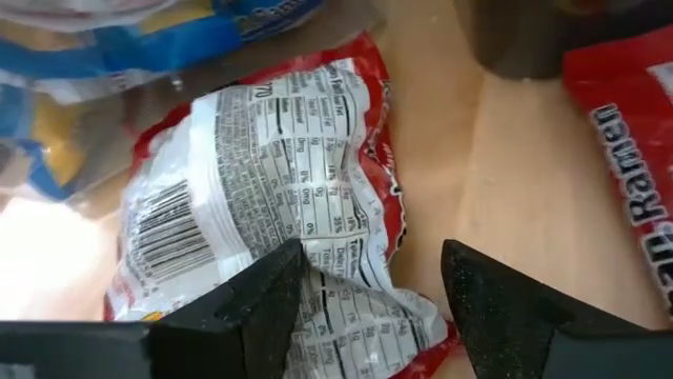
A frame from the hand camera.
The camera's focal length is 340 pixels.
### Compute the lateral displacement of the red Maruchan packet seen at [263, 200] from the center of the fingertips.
It comes to 3.4 centimeters left.

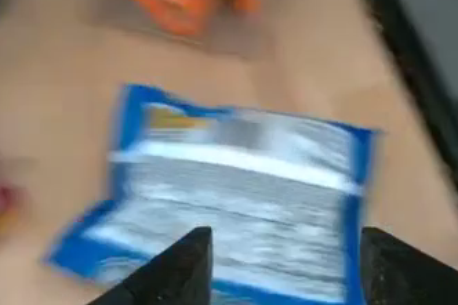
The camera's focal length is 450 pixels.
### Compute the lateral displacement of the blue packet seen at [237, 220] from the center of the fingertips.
It comes to 1.3 centimeters left.

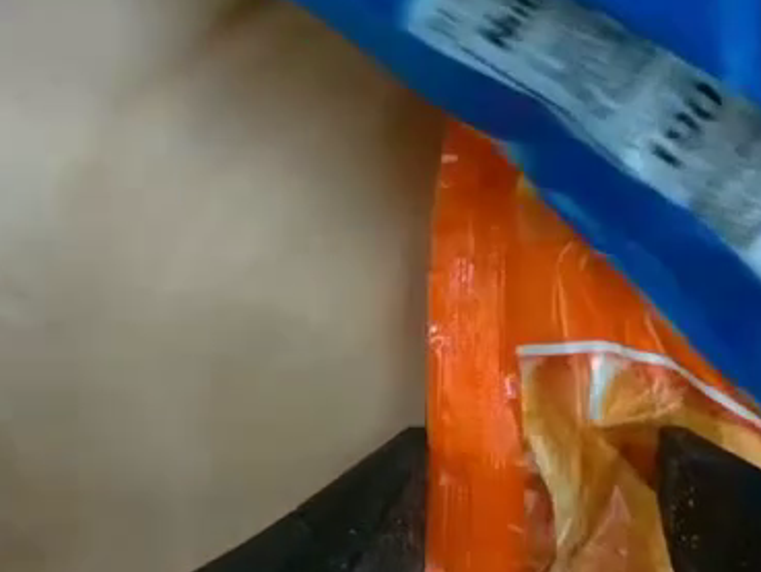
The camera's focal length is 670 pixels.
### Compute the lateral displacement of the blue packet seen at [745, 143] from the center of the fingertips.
It comes to 2.2 centimeters right.

